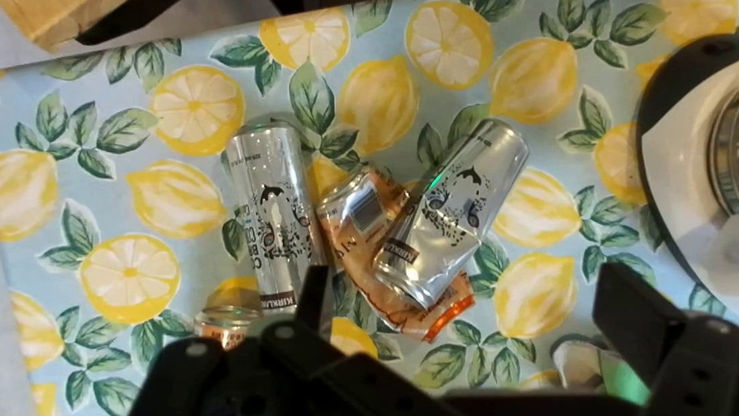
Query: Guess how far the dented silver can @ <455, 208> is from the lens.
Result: Around 36.8 cm
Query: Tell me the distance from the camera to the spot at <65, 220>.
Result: Around 41.5 cm
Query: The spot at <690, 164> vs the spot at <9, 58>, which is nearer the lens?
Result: The spot at <690, 164>
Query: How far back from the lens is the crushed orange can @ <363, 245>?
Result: Around 38.9 cm
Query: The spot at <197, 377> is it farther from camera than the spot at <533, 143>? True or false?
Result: False
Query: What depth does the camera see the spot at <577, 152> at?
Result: Around 43.7 cm
